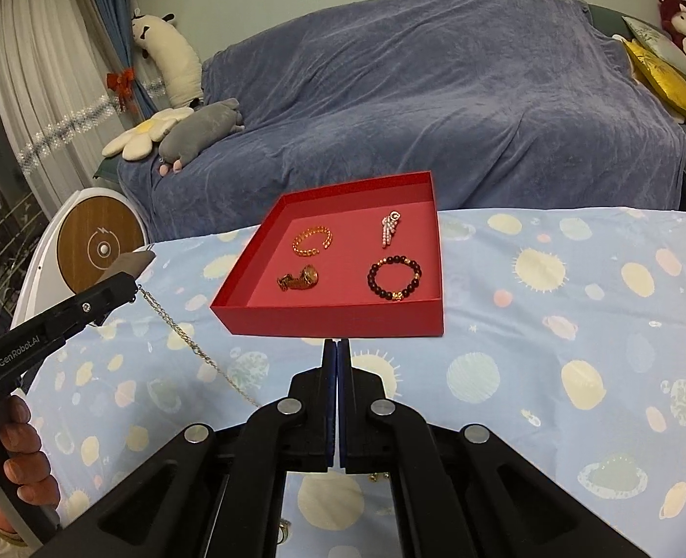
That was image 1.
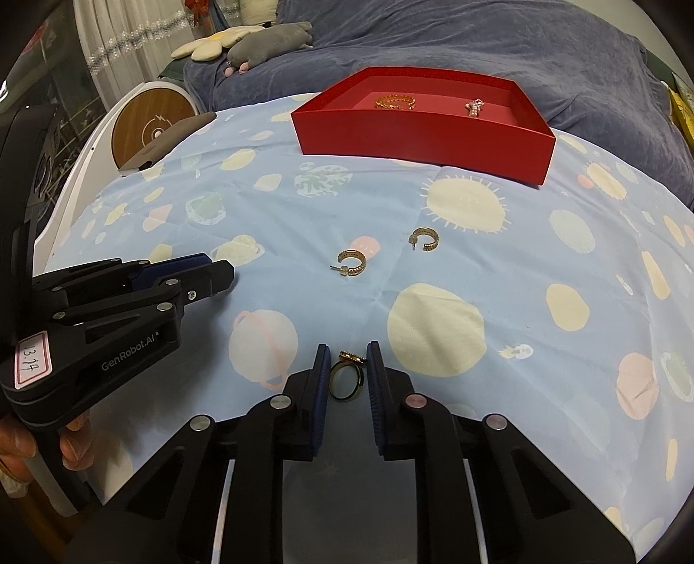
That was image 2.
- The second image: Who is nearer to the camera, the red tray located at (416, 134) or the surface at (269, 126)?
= red tray located at (416, 134)
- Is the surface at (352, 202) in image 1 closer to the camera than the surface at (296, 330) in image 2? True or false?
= false
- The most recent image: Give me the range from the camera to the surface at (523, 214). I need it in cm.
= 16.7
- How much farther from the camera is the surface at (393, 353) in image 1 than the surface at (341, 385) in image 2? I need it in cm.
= 14.4
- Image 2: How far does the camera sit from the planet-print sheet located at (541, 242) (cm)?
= 15.0
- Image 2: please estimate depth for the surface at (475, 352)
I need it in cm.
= 11.8
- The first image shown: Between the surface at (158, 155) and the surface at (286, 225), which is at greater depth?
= surface at (158, 155)
